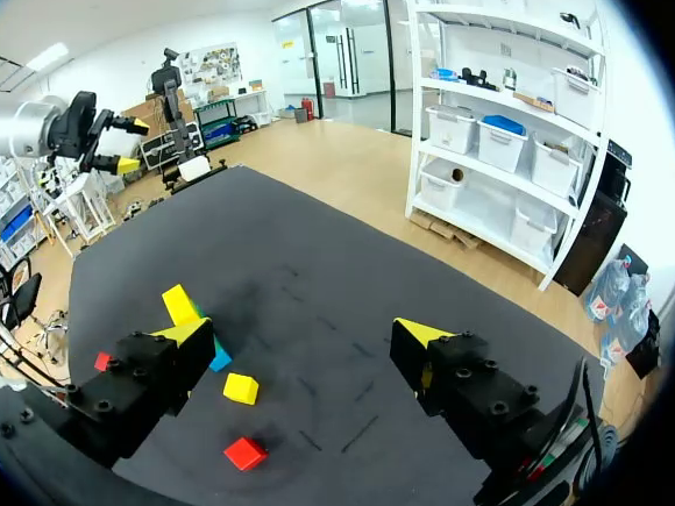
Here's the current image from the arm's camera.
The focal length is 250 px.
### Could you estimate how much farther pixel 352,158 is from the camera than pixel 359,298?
about 84 in

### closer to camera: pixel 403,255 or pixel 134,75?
pixel 403,255

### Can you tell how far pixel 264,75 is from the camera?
about 131 in

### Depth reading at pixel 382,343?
about 12 in

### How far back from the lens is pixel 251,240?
about 19 in

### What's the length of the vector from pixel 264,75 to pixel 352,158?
about 104 in

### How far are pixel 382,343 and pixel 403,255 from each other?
about 7 in

